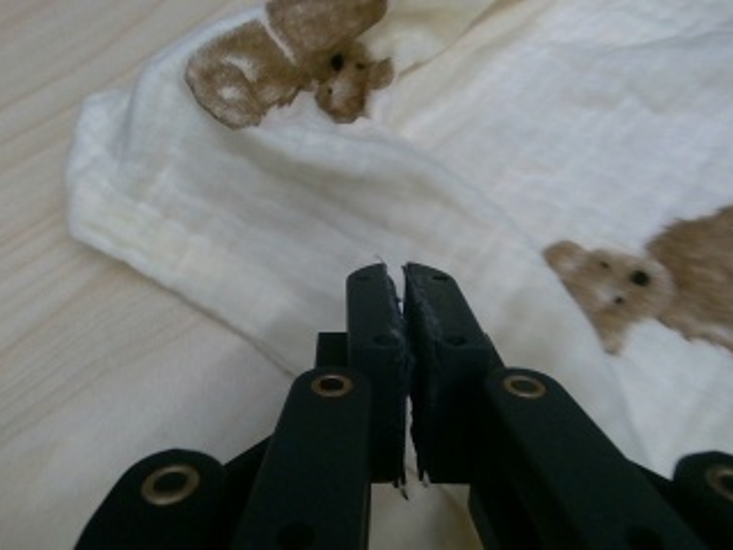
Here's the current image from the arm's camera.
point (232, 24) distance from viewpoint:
0.158 meters
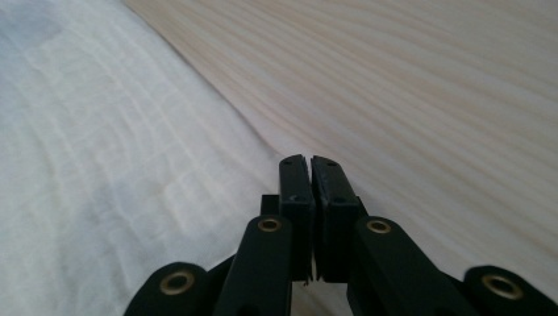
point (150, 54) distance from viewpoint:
0.155 meters
